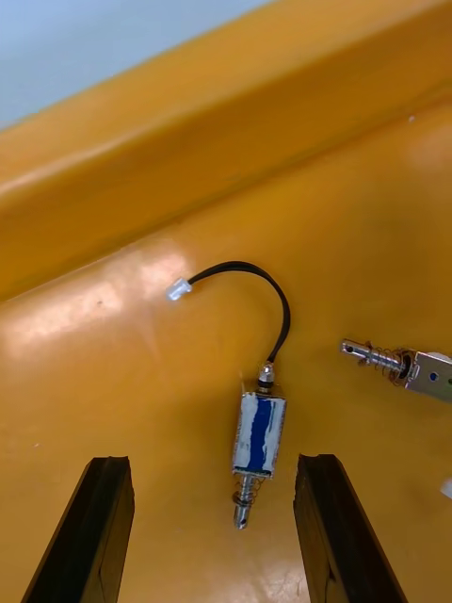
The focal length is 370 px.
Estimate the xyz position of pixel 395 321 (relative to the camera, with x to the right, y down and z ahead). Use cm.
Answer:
(6.8, 1.1, 14.1)

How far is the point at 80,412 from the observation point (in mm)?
146

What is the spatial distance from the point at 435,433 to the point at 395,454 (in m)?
0.017

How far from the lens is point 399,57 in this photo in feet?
0.305

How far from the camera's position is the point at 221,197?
0.139 meters

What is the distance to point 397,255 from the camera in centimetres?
14.0

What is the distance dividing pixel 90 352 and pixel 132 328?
19 millimetres

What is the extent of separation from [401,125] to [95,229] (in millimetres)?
119

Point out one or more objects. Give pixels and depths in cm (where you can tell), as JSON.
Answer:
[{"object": "white plug", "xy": [176, 290], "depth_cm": 13.1}, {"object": "black cable", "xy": [286, 318]}]

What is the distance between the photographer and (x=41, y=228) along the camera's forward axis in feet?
0.332

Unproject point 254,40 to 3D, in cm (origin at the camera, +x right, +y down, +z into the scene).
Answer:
(0.8, -5.4, 7.8)

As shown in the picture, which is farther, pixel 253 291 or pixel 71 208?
pixel 253 291

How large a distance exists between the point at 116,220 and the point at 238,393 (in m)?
0.078

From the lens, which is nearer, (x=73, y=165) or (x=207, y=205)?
(x=73, y=165)

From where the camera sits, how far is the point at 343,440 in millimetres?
142

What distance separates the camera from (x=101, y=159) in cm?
8.2

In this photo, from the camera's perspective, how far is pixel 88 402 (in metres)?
0.146

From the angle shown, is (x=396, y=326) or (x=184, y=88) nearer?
(x=184, y=88)
